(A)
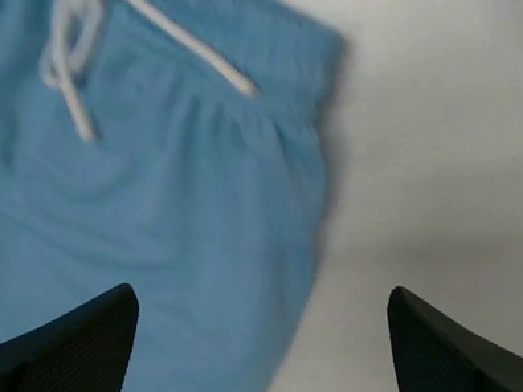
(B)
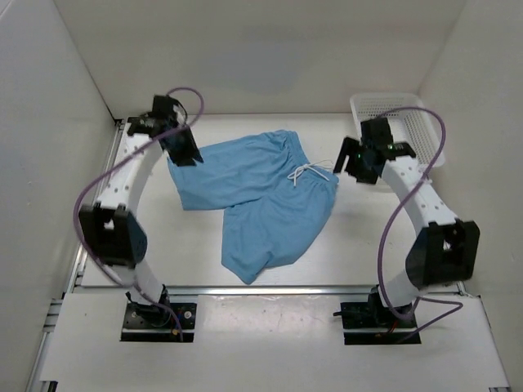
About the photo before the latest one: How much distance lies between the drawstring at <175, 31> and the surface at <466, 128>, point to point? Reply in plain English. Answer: The distance of the drawstring at <175, 31> from the surface at <466, 128> is about 6.3 inches.
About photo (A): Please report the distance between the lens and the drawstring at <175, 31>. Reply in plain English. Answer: From where the picture was taken, the drawstring at <175, 31> is about 11.2 inches away.
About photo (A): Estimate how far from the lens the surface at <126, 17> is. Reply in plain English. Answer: As far as I can tell, the surface at <126, 17> is 11.6 inches from the camera.
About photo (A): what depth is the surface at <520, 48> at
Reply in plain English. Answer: Relative to the camera, the surface at <520, 48> sits at a depth of 9.6 inches.
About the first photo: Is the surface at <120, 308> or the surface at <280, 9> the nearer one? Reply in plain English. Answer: Comparing the surface at <120, 308> and the surface at <280, 9>, the smaller distance from the camera belongs to the surface at <120, 308>.
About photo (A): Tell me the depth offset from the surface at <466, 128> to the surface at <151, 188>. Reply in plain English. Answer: The depth of the surface at <151, 188> minus the depth of the surface at <466, 128> comes out to 2.3 inches.
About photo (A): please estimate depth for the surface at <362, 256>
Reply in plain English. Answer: Relative to the camera, the surface at <362, 256> sits at a depth of 11.5 inches.
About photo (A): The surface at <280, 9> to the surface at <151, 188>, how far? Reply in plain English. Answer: The surface at <280, 9> and the surface at <151, 188> are 5.0 inches apart.
